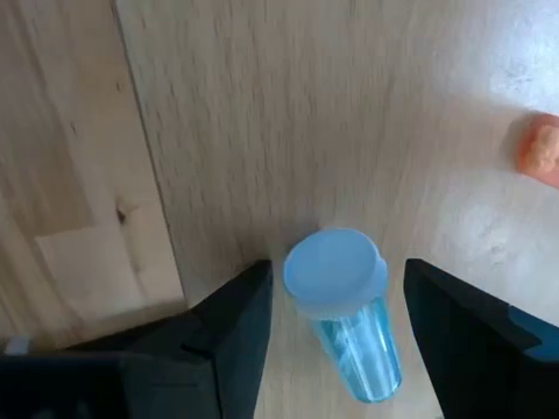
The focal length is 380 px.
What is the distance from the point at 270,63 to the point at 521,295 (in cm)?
16.3

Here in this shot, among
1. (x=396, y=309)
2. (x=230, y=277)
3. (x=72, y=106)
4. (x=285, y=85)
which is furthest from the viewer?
(x=72, y=106)

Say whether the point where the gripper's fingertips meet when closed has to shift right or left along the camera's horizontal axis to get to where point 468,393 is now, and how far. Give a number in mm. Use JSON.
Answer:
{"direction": "right", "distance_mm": 18}

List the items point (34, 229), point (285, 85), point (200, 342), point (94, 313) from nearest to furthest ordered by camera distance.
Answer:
point (200, 342), point (285, 85), point (34, 229), point (94, 313)

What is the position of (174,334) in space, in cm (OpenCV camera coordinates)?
(-1.8, 2.1, 6.5)

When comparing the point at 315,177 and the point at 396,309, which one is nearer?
the point at 315,177

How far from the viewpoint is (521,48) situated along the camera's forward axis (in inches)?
4.10

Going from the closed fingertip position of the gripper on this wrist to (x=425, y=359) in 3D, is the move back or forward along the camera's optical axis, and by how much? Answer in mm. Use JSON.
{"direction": "back", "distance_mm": 18}

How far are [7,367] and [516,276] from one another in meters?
0.181

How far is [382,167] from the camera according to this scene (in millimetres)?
107

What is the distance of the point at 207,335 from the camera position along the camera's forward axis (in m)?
0.065

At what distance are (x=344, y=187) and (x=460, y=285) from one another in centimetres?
4.0

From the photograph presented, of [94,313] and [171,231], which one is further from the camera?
[94,313]

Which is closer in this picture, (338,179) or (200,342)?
(200,342)

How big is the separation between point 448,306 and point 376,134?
0.049 metres

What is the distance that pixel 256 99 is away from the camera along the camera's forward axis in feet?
0.281

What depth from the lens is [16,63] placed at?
0.632ft

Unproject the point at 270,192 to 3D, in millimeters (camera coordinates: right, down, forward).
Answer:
(-2, -4, 98)

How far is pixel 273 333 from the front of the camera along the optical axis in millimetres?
125

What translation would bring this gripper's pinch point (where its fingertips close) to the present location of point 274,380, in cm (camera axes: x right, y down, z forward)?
(-2.1, 4.2, 2.7)

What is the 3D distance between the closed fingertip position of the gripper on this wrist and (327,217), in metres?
0.017

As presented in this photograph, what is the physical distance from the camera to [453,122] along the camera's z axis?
0.108 metres

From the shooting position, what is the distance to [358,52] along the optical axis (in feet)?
0.291

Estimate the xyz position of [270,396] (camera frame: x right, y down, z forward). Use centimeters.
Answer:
(-0.3, 6.9, 13.9)

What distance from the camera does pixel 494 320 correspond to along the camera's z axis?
0.217ft

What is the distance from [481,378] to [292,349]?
7.5 cm
